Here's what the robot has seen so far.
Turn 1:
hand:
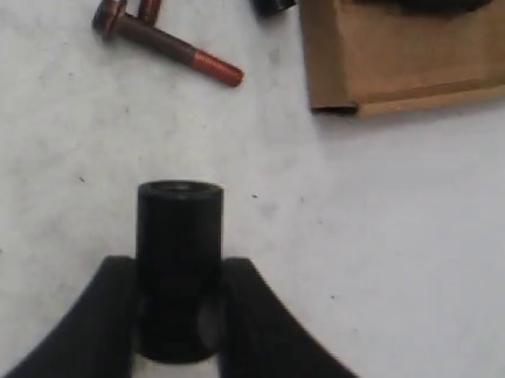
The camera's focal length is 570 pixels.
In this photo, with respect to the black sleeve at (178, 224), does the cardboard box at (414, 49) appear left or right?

Right.

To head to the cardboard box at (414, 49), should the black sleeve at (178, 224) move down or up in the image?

Up.

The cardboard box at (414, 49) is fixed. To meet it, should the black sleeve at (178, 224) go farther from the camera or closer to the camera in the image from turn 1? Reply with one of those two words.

Farther.

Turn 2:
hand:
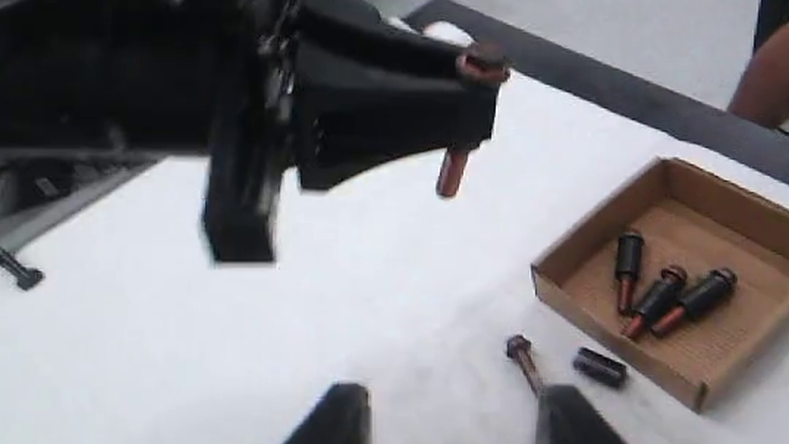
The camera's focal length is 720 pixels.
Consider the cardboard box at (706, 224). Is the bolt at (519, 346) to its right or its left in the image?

Left.

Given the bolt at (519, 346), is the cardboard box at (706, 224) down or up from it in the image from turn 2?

Up.

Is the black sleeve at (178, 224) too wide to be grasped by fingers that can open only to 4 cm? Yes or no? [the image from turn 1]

No.

